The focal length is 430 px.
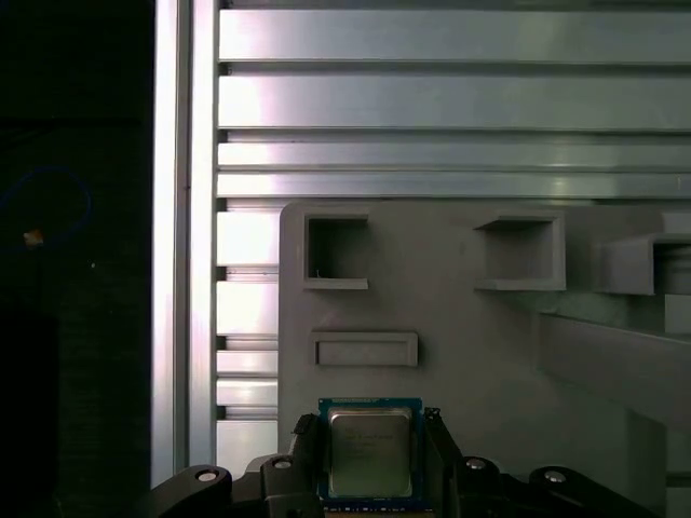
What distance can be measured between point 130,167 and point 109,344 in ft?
1.522

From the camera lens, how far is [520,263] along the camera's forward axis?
23.5cm

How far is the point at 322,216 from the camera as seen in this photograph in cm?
20.6

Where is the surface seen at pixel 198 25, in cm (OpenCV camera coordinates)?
(-8.7, -14.0, 24.8)

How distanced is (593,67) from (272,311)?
0.237 metres

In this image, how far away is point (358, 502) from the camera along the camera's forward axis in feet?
0.471

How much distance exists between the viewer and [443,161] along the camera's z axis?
0.248 metres

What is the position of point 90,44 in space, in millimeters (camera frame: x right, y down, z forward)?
(-678, -582, 1119)

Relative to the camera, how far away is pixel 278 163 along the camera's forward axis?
247 mm

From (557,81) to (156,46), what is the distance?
23.8 centimetres

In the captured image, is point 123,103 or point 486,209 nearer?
point 486,209

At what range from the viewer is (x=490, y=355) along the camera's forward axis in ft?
0.779

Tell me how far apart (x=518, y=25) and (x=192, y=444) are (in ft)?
1.016

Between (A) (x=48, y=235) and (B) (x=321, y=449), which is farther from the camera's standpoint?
(A) (x=48, y=235)

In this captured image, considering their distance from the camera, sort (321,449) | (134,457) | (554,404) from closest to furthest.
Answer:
1. (321,449)
2. (554,404)
3. (134,457)

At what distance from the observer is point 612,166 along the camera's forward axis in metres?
0.248

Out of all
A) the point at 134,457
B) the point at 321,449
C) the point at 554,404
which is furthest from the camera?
the point at 134,457

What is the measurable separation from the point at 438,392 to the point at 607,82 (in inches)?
8.10

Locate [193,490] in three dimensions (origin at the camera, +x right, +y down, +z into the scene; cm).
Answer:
(-3.5, 5.2, 9.7)

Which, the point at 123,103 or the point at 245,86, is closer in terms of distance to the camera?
the point at 245,86

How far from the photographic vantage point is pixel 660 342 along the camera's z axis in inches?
5.63

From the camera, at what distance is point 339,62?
0.817 ft

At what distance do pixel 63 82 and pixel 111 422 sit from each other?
35.48 inches
